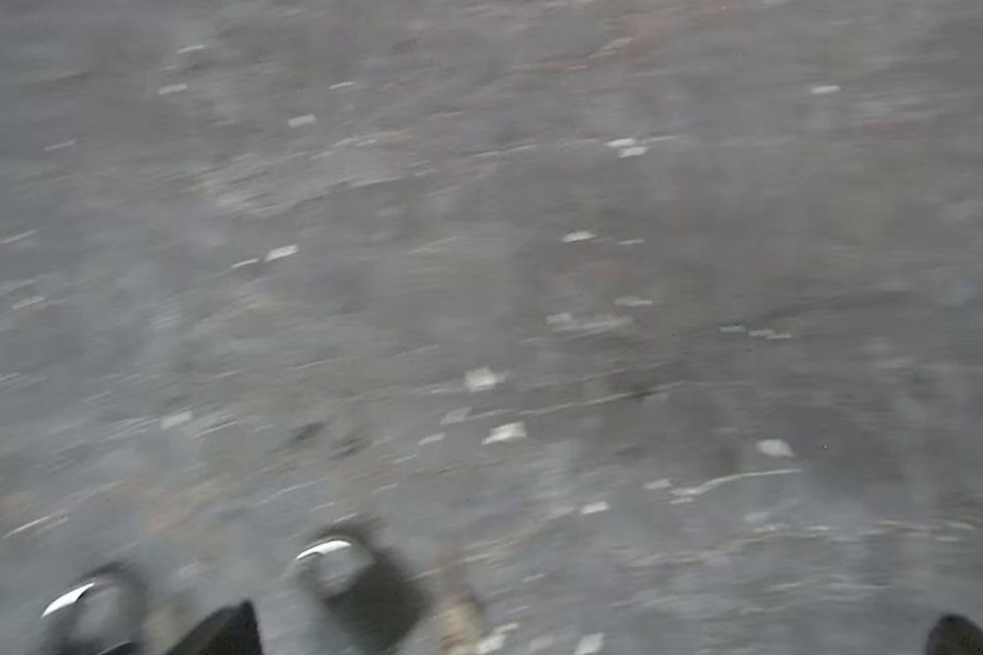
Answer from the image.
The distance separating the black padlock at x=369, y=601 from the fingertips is 0.197 meters.
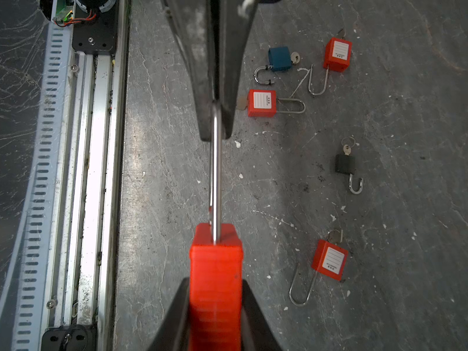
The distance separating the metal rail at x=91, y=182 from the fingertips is 0.301 meters.
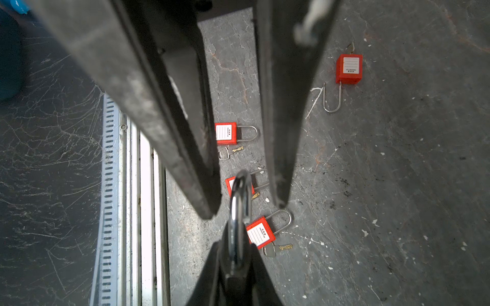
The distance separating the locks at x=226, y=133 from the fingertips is 0.247 meters.
